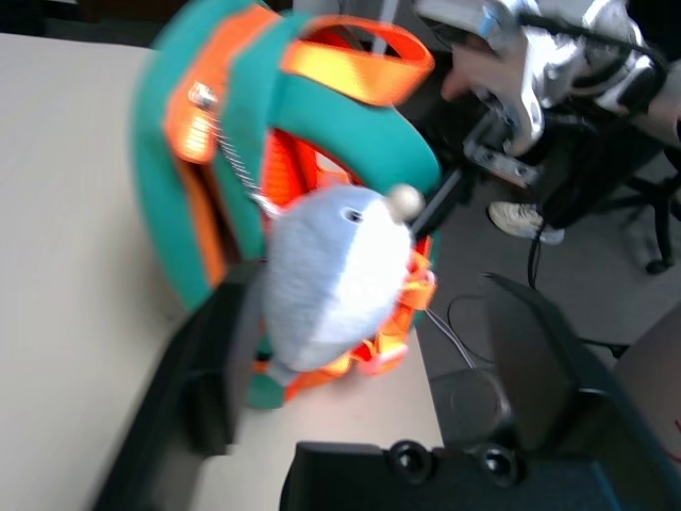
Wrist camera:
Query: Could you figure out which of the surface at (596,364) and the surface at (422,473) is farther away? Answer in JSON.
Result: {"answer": "surface at (596,364)"}
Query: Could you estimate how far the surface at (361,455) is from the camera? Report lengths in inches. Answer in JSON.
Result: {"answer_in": 2.5}
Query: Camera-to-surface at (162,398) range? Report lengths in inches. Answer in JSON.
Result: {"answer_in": 2.9}
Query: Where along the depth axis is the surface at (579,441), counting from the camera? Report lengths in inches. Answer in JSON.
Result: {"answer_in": 3.3}
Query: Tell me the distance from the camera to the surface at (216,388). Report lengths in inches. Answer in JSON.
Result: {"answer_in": 3.2}
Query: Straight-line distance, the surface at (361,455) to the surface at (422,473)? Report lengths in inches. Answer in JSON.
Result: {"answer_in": 0.4}
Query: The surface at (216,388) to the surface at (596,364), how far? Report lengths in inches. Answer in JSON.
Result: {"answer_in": 3.0}
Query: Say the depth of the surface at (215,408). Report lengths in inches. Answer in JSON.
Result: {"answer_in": 3.4}
